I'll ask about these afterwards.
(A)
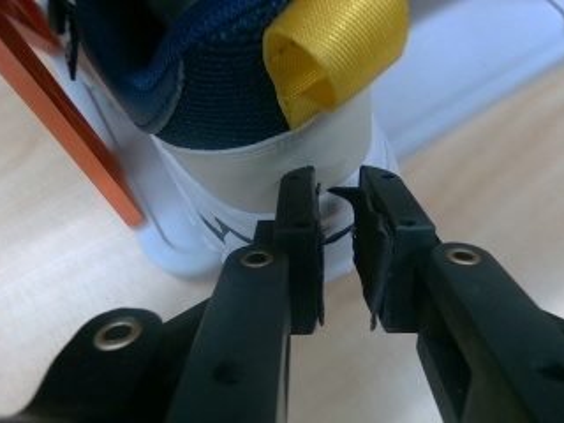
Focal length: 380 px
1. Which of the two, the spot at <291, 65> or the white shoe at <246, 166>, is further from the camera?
the white shoe at <246, 166>
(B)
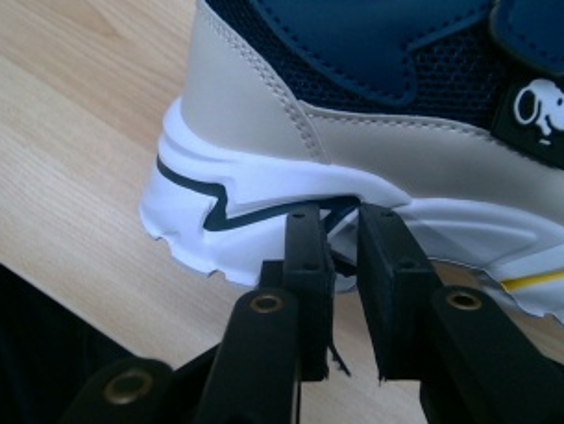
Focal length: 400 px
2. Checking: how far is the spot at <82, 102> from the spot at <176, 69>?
0.049 meters
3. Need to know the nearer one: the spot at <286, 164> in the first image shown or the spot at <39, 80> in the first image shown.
the spot at <286, 164> in the first image shown
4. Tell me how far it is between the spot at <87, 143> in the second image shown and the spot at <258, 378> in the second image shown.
0.179 meters
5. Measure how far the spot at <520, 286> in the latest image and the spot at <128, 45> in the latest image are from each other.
0.198 meters
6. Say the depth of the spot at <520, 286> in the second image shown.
0.111 meters
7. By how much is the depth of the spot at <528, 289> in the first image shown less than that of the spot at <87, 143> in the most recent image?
0.047 meters
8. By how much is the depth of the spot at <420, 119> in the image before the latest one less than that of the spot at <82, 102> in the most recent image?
0.026 meters
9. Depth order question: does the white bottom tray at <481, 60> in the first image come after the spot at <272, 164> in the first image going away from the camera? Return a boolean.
true
